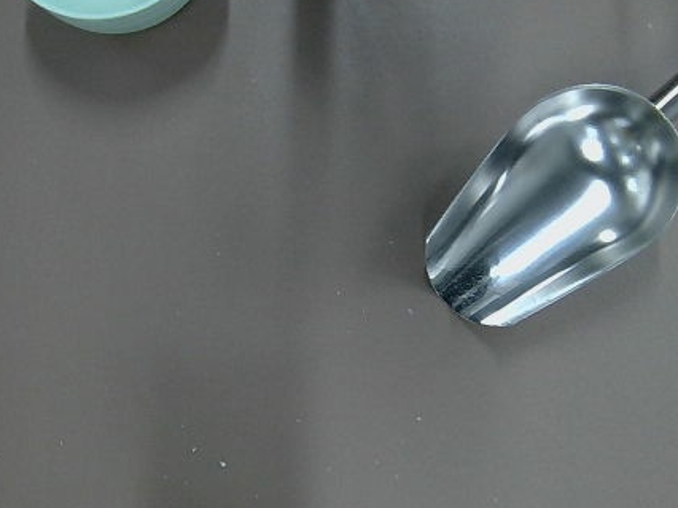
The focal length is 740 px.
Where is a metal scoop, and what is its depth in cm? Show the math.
Location: (578, 188)
Edges: (584, 87), (665, 226)
Size in the image = √((665 - 584)² + (226 - 87)²) = 161 px
Physical size ≈ 8.9 cm
Depth = focal length × physical size / size in the image = 740 × 8.9 / 161 = 40.9 cm
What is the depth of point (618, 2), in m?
0.453
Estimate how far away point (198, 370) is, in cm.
44.8
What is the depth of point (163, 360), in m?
0.451
